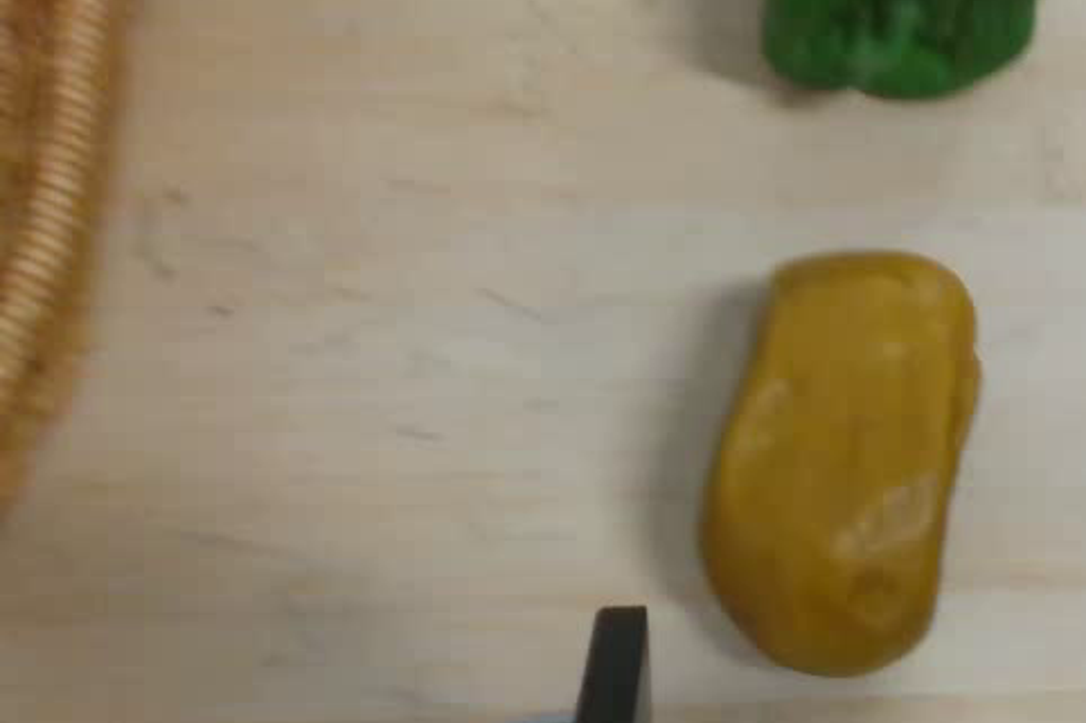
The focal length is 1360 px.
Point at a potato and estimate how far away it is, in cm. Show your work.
Pixel: (843, 460)
Edges: (795, 671), (879, 253)
Size in the image = √((879 - 795)² + (671 - 253)²) = 426 px
Actual size ≈ 9.2 cm
Depth = focal length × actual size / size in the image = 1360 × 9.2 / 426 = 29.4 cm
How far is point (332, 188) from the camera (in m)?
0.32
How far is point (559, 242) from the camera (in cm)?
32.0
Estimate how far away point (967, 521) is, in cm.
31.1
